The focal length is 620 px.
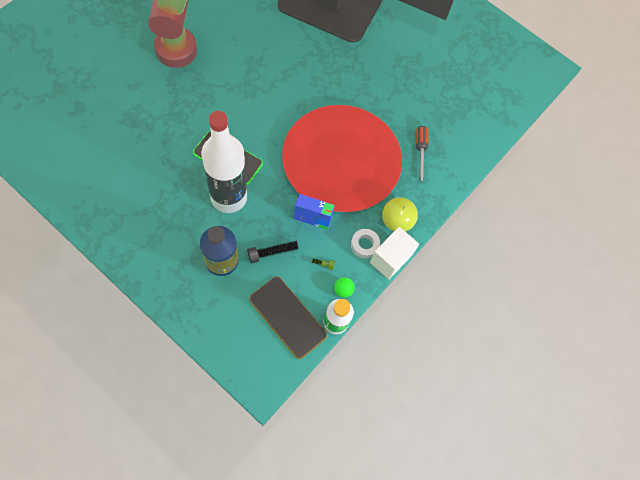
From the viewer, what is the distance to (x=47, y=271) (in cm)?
207.6

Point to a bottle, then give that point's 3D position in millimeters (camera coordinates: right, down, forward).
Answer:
(338,316), at (33, 138, 1121)

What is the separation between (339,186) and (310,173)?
6.8 cm

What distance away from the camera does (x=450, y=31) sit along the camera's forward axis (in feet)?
4.91

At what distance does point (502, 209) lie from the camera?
2293 millimetres

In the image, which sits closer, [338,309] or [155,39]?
[338,309]

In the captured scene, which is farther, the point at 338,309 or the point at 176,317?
the point at 176,317

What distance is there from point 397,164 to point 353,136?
0.12 meters

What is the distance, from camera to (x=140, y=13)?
1445 millimetres

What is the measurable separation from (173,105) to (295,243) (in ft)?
1.39

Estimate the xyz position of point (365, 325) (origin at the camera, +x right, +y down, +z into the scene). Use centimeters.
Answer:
(15.4, 28.8, 209.5)

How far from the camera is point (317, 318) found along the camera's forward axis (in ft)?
4.00

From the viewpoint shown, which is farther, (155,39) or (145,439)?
(145,439)

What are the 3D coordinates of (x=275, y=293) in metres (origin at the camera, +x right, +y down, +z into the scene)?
(-0.088, 0.105, 1.221)

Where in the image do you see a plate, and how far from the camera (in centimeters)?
[342, 157], 134.6 centimeters

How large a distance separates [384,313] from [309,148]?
0.92 m

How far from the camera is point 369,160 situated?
134.9 centimetres

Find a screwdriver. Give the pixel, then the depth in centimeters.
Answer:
(422,146), 134.9 centimeters

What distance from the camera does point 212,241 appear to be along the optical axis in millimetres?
1108

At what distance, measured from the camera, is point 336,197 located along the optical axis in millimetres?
1304
